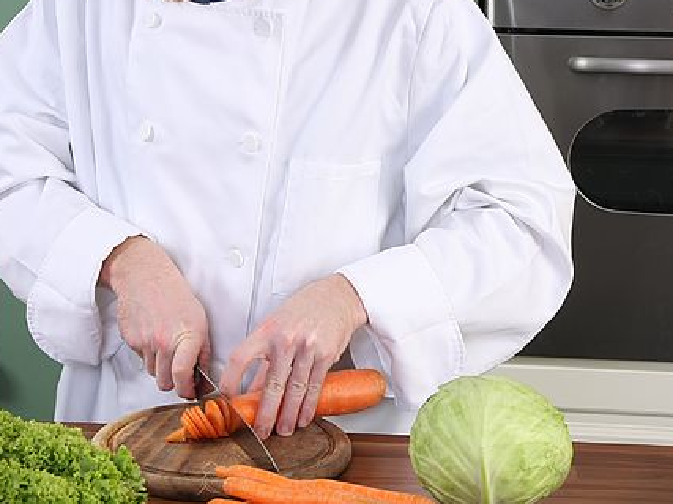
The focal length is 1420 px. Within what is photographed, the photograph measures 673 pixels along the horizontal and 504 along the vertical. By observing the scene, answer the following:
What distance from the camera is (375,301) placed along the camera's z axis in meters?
1.51

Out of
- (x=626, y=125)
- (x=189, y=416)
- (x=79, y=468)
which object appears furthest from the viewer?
(x=626, y=125)

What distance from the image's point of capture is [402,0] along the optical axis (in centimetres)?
173

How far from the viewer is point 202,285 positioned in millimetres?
1723

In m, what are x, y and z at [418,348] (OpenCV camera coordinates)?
(0.09, 0.10, 1.54)

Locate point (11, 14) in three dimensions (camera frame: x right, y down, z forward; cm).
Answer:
(-50, -37, 219)

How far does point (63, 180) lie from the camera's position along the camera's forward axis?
5.78 feet

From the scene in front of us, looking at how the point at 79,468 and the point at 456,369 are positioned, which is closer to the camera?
the point at 79,468

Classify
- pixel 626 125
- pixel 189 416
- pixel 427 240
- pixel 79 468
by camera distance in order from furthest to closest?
pixel 626 125 → pixel 427 240 → pixel 189 416 → pixel 79 468

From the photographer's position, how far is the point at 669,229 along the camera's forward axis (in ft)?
7.35

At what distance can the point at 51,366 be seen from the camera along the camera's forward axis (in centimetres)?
225

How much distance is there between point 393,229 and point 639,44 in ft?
2.08

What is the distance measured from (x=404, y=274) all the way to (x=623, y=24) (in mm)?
821

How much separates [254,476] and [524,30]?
1158mm

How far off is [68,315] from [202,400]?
30cm

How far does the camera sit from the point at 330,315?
4.79 ft

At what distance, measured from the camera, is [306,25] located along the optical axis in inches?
68.0

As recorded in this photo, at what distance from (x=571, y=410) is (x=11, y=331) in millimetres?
892

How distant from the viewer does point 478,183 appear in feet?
5.39

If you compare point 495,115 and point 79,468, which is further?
point 495,115

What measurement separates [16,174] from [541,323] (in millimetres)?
663

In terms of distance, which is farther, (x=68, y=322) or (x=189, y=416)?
(x=68, y=322)

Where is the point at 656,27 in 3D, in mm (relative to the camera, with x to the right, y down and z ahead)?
(489, -343, 2164)
